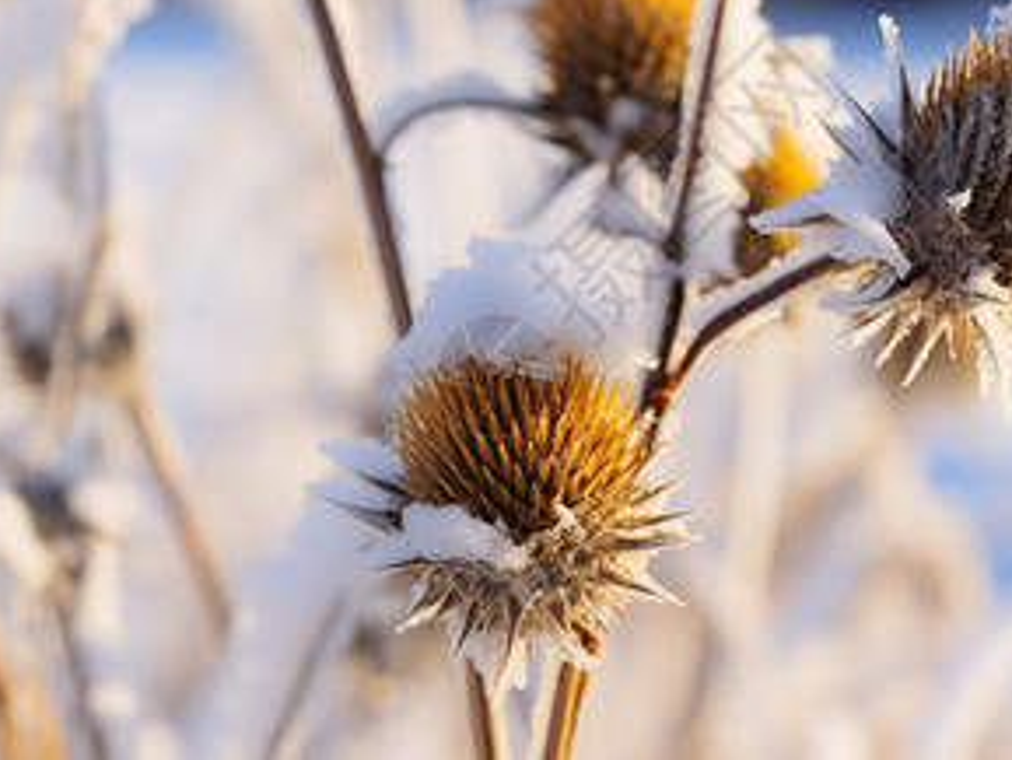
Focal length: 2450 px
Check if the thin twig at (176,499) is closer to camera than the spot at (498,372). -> No.
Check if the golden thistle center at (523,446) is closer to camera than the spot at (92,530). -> Yes.
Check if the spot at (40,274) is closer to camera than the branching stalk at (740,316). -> No.
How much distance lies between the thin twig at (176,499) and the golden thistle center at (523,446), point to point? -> ~16.8 cm.
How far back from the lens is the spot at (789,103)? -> ~24.4 cm.
